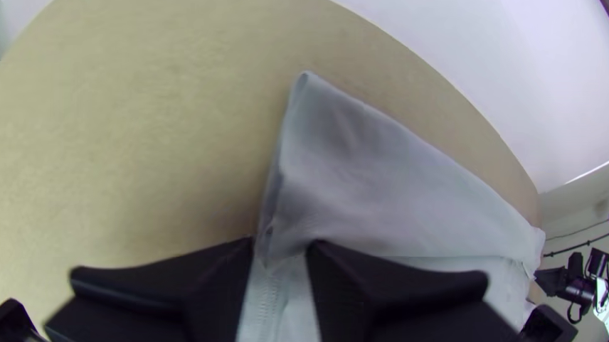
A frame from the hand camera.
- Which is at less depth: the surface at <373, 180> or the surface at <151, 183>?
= surface at <151, 183>
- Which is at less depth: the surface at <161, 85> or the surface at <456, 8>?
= surface at <161, 85>
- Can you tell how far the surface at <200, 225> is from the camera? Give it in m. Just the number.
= 0.114
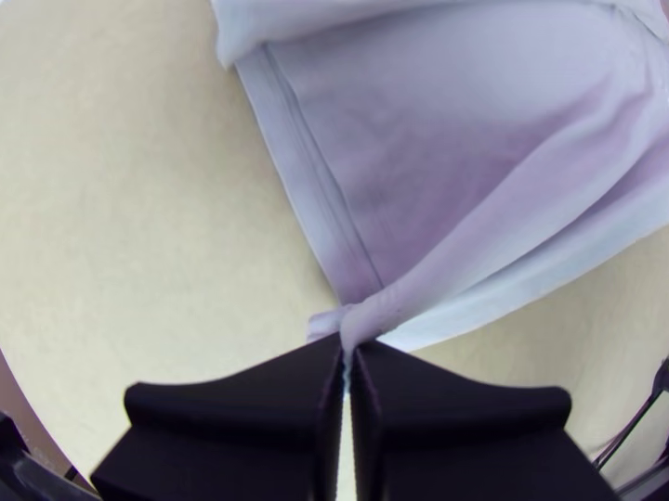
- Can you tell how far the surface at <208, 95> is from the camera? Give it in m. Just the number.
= 0.145
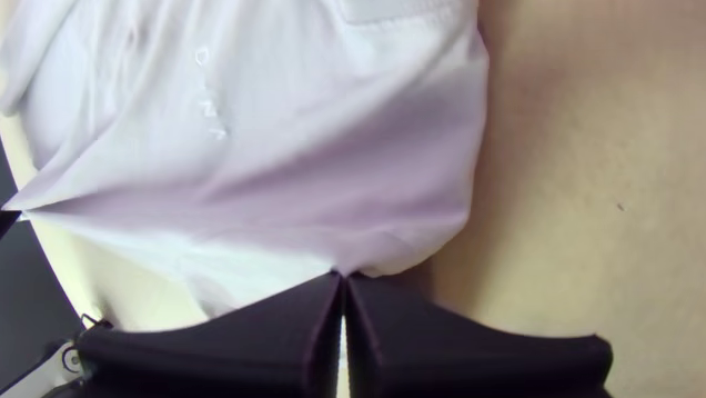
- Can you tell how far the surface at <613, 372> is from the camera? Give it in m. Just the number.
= 0.157
